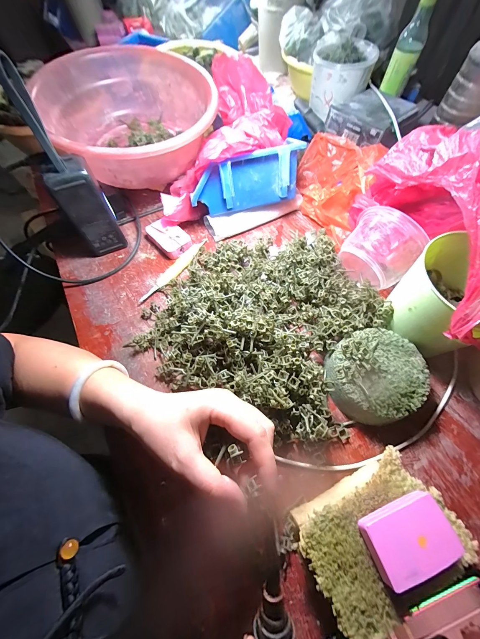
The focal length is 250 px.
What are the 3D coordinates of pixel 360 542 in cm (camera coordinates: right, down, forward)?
(10.4, 19.2, 21.5)

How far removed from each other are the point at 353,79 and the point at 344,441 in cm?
63.0

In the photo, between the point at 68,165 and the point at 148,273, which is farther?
the point at 148,273

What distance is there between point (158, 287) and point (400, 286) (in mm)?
326

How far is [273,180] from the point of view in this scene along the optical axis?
15.25 inches

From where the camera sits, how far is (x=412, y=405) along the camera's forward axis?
26.8cm

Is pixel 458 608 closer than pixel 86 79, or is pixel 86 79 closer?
pixel 458 608

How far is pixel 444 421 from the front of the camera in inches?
11.63

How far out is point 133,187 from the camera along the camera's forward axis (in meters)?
0.388

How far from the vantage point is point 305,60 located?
0.593 m

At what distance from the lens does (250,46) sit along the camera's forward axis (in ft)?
2.598

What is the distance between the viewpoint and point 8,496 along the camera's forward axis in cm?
16.6

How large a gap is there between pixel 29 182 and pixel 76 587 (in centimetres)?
169.7

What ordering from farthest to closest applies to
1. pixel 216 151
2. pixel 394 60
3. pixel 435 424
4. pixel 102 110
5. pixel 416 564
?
pixel 394 60
pixel 102 110
pixel 216 151
pixel 435 424
pixel 416 564

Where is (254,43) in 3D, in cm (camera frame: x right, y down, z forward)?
(4.4, -86.6, 78.2)

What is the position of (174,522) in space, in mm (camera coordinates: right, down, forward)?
(-68, 211, 259)

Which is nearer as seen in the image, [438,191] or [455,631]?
[455,631]

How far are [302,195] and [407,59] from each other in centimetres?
36.9

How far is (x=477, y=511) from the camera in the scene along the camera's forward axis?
0.256 metres

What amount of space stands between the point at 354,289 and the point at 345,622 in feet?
1.084

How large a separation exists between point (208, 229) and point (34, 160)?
237mm

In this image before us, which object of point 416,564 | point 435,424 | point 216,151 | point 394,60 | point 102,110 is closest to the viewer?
point 416,564

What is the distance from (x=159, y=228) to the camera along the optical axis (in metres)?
0.412
